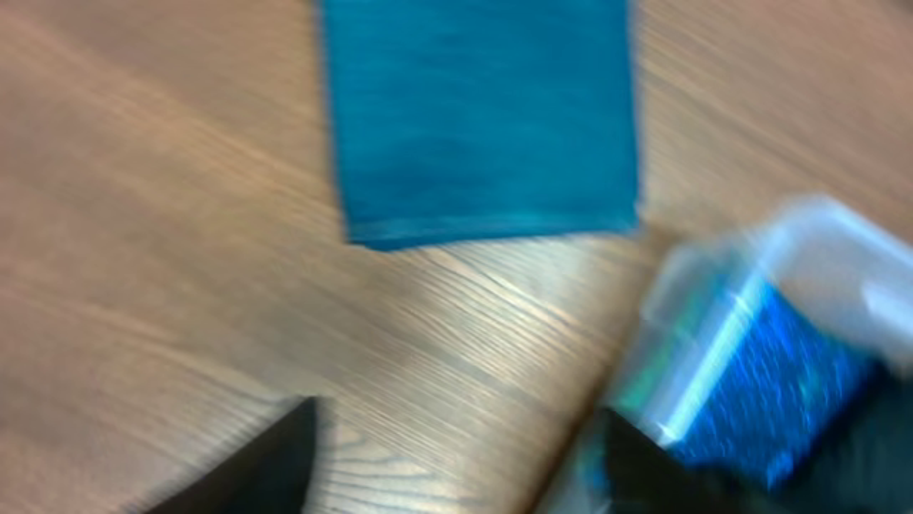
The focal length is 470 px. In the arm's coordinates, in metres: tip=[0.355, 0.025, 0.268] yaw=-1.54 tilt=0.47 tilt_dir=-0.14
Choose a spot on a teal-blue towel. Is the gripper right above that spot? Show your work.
Teal-blue towel: pixel (482, 90)
Spot straight below the gripper: (426, 303)
Offset right in the image: about 0.036 m
Offset up in the image: about 0.152 m
Image right, in the arm's axes = (cos(yaw), sin(yaw)) = (cos(-1.54), sin(-1.54)) = (0.031, -1.000)
Image up, in the arm's axes = (-sin(yaw), cos(yaw)) = (1.000, 0.031)
Move = offset right * image right + offset up * image up = 0.036 * (0.031, -1.000) + 0.152 * (1.000, 0.031) = (0.153, -0.031) m
New position = tip + move = (0.355, 0.025) + (0.153, -0.031) = (0.508, -0.006) m
Length of the move = sqrt(0.153^2 + (-0.031)^2) = 0.156 m
Lined up (within 0.02 m)? 0.156 >= 0.02, so no
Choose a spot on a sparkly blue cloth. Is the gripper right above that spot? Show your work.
Sparkly blue cloth: pixel (793, 377)
Spot straight below the gripper: (426, 303)
Offset right in the image: about 0.262 m
Offset up in the image: about -0.047 m
Image right, in the arm's axes = (cos(yaw), sin(yaw)) = (cos(-1.54), sin(-1.54)) = (0.031, -1.000)
Image up, in the arm's axes = (-sin(yaw), cos(yaw)) = (1.000, 0.031)
Move = offset right * image right + offset up * image up = 0.262 * (0.031, -1.000) + (-0.047) * (1.000, 0.031) = (-0.039, -0.263) m
New position = tip + move = (0.355, 0.025) + (-0.039, -0.263) = (0.316, -0.238) m
Length of the move = sqrt((-0.039)^2 + (-0.263)^2) = 0.266 m
Lined up (within 0.02 m)? 0.266 >= 0.02, so no
